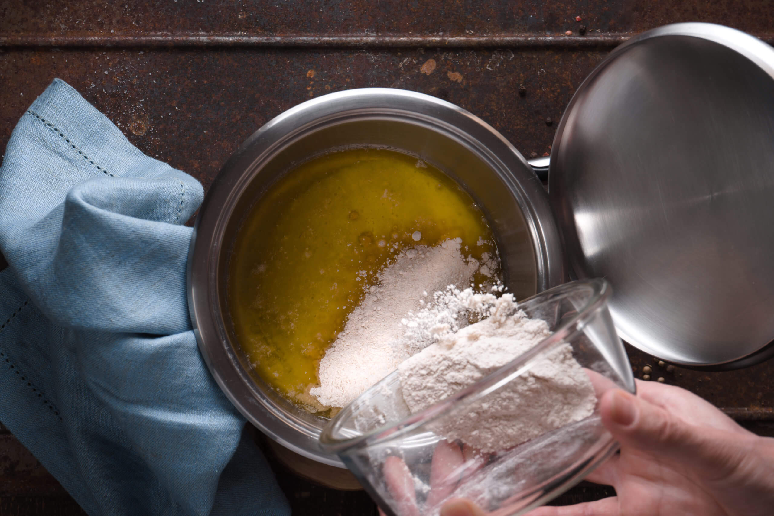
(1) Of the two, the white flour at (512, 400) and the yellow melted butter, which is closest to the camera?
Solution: The white flour
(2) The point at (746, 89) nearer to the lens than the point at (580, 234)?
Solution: Yes
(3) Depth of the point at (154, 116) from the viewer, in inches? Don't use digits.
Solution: Sixteen inches
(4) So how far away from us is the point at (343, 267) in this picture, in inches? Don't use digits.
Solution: Sixteen inches
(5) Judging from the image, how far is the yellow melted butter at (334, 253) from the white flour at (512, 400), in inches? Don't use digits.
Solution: Seven inches
